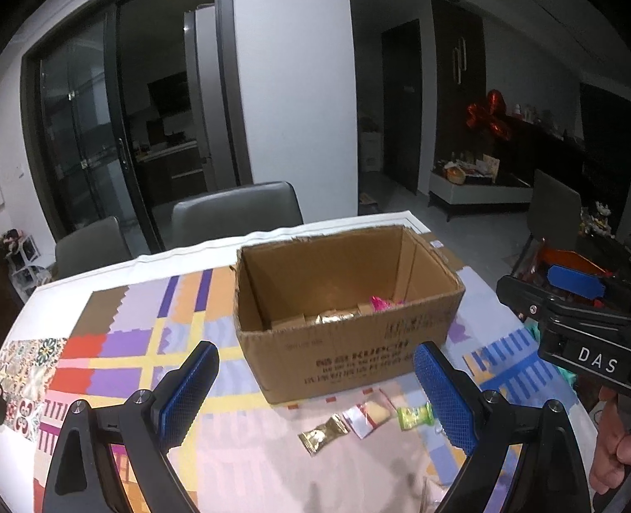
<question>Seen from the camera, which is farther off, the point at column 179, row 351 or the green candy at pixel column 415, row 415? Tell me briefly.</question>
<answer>The point at column 179, row 351 is deeper.</answer>
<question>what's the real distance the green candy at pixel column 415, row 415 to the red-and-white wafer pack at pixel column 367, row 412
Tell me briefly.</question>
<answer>Roughly 6.0 cm.</answer>
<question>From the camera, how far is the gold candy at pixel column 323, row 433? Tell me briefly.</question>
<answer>I'd say 24.7 cm.</answer>
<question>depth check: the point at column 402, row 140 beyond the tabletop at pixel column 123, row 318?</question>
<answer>Yes.</answer>
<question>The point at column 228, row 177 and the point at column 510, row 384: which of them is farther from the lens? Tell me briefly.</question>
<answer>The point at column 228, row 177, by depth.</answer>
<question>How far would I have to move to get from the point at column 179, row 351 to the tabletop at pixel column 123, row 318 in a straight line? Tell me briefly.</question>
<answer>They're about 19.8 cm apart.</answer>
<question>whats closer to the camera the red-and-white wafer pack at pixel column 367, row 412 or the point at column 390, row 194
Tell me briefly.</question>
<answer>The red-and-white wafer pack at pixel column 367, row 412, by the look of it.</answer>
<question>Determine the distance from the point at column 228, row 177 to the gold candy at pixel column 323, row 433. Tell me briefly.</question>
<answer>roughly 143.8 cm</answer>
